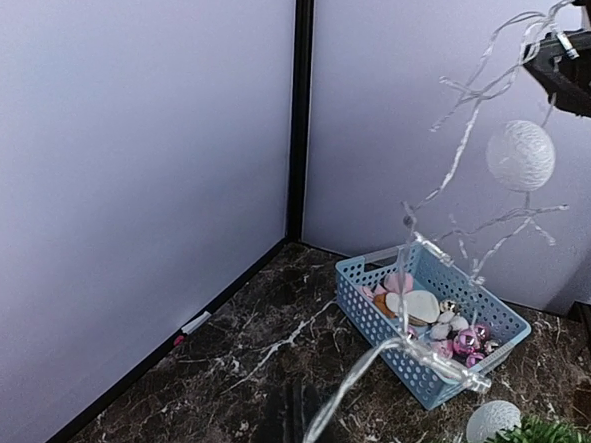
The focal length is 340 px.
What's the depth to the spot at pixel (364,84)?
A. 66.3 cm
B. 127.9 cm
A. 66.3 cm
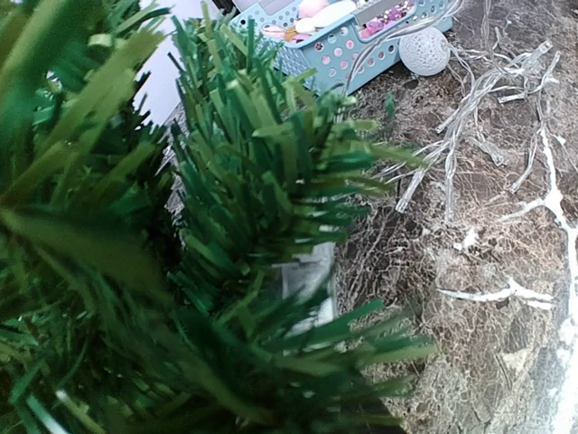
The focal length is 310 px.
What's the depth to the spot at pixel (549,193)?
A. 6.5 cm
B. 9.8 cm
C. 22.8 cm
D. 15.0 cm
D. 15.0 cm
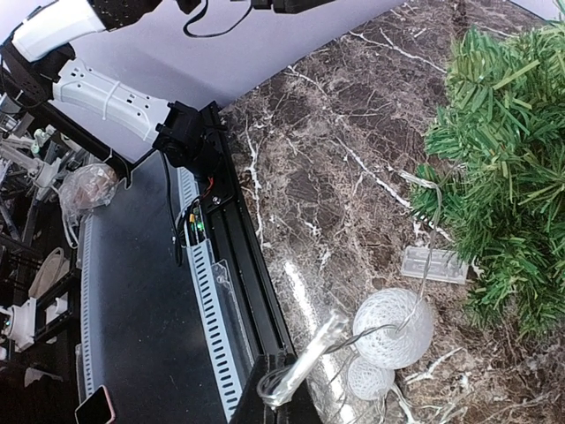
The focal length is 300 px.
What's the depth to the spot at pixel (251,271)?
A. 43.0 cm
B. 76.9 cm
A. 43.0 cm
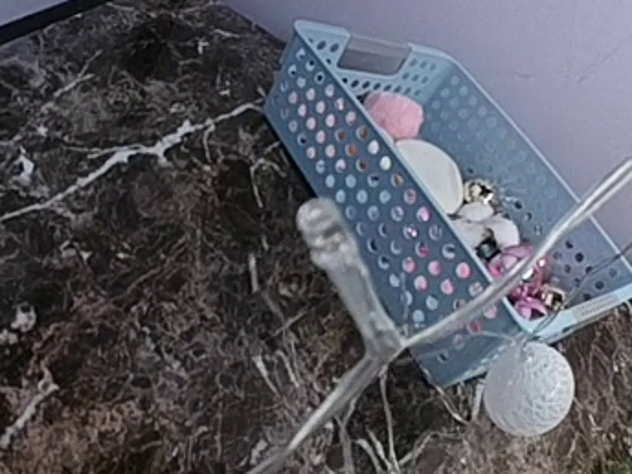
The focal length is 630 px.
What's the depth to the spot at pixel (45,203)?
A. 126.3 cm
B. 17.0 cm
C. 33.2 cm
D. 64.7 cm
C. 33.2 cm
